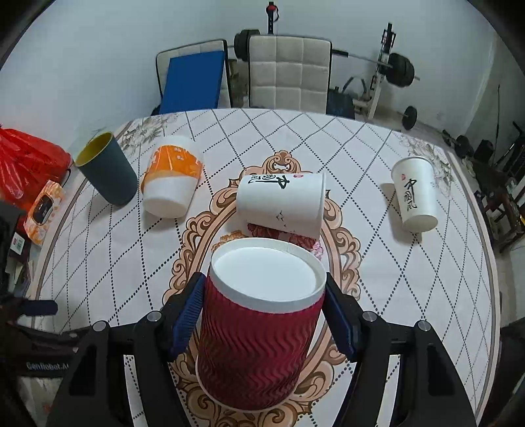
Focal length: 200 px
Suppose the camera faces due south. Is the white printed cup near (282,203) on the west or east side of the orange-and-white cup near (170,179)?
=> West
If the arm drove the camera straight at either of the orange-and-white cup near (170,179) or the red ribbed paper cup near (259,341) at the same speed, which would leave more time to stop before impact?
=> The orange-and-white cup
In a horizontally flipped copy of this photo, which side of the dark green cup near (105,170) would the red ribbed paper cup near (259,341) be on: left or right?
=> Left
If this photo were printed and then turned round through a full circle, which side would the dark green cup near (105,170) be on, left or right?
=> Left
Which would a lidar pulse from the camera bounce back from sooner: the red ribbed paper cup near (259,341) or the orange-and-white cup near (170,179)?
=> The red ribbed paper cup
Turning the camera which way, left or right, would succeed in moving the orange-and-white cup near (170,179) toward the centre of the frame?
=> Left
